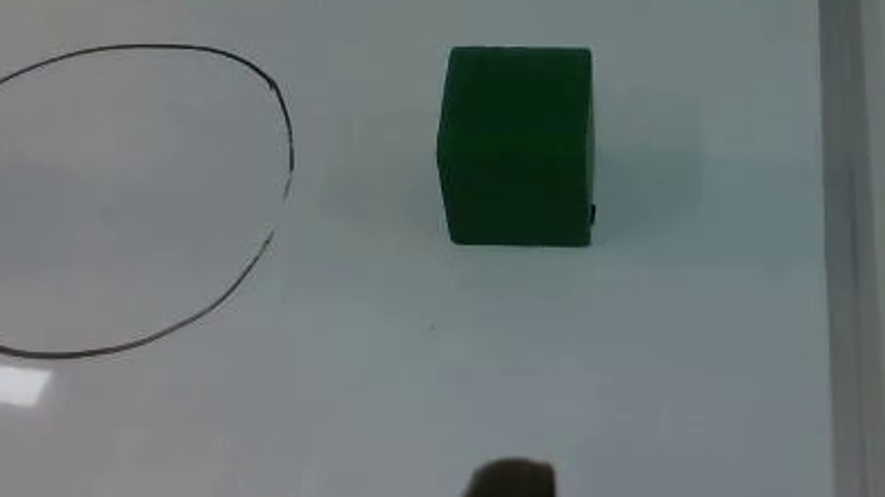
I'd like to know the width of the green cube.
1: 14 inches 2: 4 inches 3: 2 inches 4: 7 inches
3
How far away does the circle sit from the point where this was shot?
1: 19 inches 2: 29 inches
1
